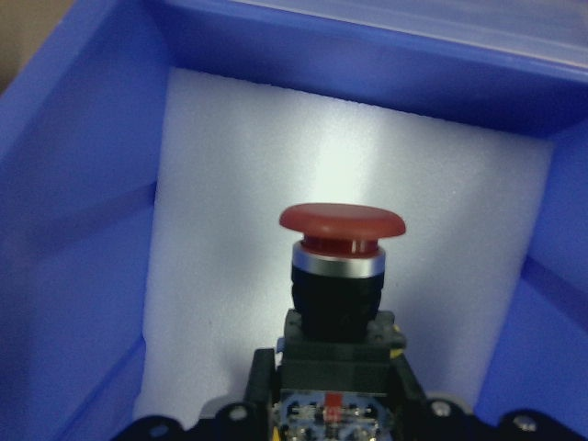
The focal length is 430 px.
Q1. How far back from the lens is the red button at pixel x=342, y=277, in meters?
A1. Looks like 0.131 meters.

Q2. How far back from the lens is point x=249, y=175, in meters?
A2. Looks like 0.200 meters.

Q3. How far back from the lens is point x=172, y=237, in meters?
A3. Looks like 0.208 meters.

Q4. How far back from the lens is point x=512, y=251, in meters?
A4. Looks like 0.198 meters.

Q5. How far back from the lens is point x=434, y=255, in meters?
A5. Looks like 0.202 meters.

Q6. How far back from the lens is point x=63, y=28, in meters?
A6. Looks like 0.127 meters.

